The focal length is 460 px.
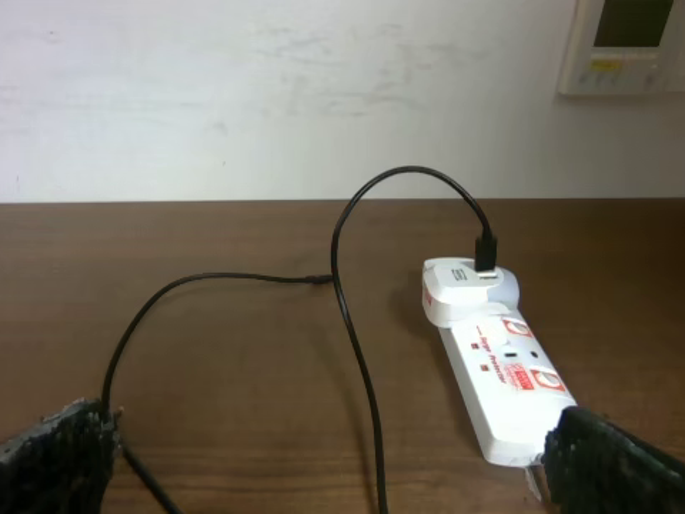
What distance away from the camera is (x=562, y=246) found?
1.723 ft

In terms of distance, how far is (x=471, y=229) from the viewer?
0.559m

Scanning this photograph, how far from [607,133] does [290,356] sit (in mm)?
521

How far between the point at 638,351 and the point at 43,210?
663 millimetres

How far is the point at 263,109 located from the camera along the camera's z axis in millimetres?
560

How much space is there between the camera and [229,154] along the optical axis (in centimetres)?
58.4

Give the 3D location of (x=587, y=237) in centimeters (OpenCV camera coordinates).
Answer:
(28.9, -2.3, 54.8)

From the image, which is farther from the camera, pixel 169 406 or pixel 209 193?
pixel 209 193

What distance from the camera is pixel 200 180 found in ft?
1.961

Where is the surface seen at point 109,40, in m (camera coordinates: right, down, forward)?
(-0.261, -0.242, 0.510)

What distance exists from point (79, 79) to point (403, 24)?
0.378 m

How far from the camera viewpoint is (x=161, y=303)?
41.3 cm

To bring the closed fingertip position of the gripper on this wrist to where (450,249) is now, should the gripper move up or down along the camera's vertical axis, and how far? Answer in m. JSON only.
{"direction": "up", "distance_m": 0.043}

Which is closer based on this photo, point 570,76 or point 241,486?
point 241,486

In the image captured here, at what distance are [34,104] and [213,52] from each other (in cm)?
22.3

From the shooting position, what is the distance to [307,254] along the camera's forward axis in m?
0.494

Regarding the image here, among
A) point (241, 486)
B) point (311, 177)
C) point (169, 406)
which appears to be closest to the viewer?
point (241, 486)

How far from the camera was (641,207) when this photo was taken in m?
0.629

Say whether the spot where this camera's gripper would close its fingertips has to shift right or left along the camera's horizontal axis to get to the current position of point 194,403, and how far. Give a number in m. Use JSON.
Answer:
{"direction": "left", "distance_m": 0.099}

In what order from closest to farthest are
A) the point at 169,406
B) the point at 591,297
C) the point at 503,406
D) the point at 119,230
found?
1. the point at 503,406
2. the point at 169,406
3. the point at 591,297
4. the point at 119,230

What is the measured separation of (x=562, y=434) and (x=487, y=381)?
220 mm

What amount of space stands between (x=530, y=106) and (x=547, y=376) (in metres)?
0.398

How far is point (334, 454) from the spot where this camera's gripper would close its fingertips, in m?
0.206

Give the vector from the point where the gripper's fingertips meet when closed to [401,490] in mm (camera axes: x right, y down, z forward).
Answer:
(35, 98, 168)

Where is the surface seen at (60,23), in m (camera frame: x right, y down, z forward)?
(-0.309, -0.256, 0.498)

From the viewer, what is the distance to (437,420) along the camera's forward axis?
0.306m
